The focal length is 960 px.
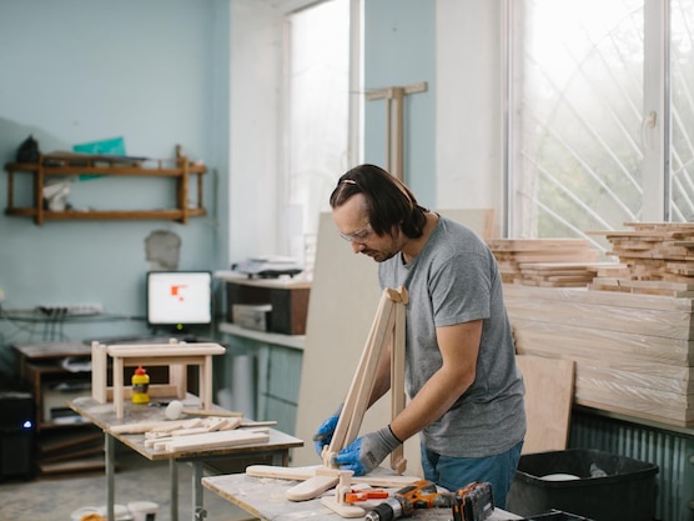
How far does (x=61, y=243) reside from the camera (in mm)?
5997

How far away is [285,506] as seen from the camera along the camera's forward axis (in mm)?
2253

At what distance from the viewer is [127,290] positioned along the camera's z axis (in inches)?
243

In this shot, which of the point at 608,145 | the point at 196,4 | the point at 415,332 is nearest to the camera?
the point at 415,332

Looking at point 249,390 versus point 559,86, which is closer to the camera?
point 559,86

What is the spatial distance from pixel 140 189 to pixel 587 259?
325 centimetres

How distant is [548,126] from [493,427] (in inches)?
87.0

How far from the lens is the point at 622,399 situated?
10.9ft

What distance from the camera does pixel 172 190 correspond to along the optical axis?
6.32 m

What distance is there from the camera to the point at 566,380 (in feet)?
11.6

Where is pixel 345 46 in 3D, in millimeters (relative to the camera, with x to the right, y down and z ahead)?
(-11, -1232, 5567)

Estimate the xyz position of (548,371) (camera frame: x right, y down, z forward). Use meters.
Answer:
(0.75, 0.41, 3.59)

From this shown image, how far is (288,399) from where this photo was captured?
216 inches

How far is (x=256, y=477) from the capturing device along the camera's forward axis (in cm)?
249

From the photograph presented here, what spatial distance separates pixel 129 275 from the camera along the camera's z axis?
6190 millimetres

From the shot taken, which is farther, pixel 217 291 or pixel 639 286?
pixel 217 291

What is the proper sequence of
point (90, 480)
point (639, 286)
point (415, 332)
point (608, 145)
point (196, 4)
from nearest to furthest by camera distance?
point (415, 332)
point (639, 286)
point (608, 145)
point (90, 480)
point (196, 4)

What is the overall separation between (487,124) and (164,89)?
264 centimetres

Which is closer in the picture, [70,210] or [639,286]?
[639,286]

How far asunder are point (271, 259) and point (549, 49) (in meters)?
2.18

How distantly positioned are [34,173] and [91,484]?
1.90 m

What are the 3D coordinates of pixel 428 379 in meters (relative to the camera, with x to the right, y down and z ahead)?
(0.21, 0.31, 2.49)

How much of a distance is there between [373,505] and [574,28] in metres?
2.65
